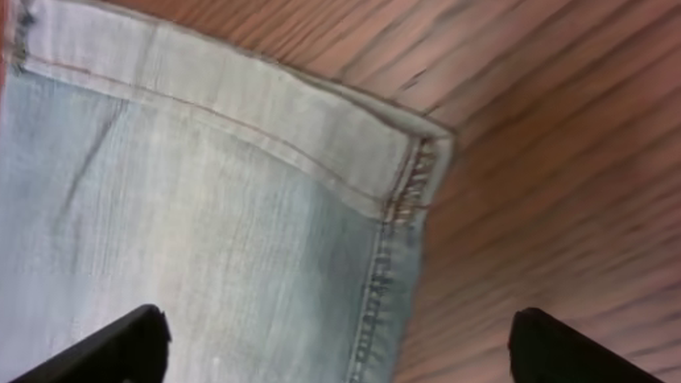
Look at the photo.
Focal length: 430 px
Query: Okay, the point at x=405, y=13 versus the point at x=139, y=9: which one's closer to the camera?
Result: Weighing the point at x=405, y=13 against the point at x=139, y=9 for camera distance, the nearer is the point at x=405, y=13.
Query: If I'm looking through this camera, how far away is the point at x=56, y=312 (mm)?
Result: The point at x=56, y=312 appears at a camera distance of 236 mm.
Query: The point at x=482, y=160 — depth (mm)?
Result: In camera coordinates, the point at x=482, y=160 has a depth of 151 mm.
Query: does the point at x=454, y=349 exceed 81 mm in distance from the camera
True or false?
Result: true
